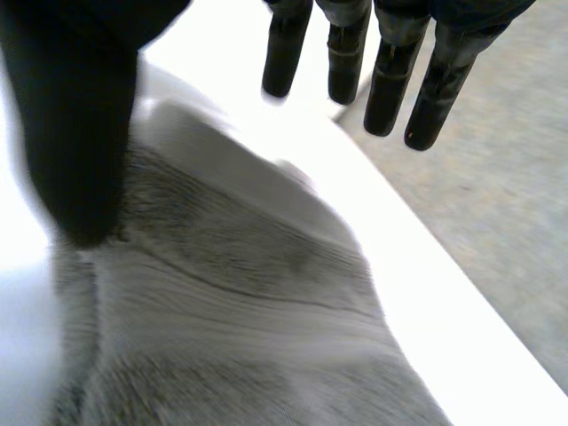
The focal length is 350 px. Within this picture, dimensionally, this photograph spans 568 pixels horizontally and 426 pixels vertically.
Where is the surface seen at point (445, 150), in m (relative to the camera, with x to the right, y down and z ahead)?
(0.318, -0.115, 0.671)

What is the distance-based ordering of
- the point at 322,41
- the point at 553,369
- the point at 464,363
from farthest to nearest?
the point at 322,41
the point at 553,369
the point at 464,363

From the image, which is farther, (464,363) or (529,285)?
(529,285)

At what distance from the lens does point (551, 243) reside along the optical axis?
1.718 ft

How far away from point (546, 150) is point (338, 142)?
34.8 centimetres

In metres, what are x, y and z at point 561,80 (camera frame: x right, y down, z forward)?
(0.451, -0.209, 0.557)

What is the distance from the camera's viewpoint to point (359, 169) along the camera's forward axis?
2.171 feet

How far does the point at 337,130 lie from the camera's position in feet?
2.62

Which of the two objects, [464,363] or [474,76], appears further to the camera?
[474,76]

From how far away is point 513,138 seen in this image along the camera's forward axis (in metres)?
0.59

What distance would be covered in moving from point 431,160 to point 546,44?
25.6 cm

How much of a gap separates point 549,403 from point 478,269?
0.22 metres

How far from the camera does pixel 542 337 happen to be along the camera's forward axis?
509 mm

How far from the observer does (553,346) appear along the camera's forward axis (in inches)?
19.63

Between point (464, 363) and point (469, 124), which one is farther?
point (469, 124)

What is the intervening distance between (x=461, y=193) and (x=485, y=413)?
0.43m

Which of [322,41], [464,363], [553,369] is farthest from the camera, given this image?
[322,41]

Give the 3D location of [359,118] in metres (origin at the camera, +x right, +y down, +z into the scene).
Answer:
(0.189, -0.220, 0.838)

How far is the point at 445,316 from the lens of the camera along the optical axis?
39.6 centimetres

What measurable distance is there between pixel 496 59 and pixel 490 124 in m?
0.13

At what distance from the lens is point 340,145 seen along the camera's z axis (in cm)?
70.4

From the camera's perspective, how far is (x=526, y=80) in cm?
59.3

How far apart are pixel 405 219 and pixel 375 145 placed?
0.25 m
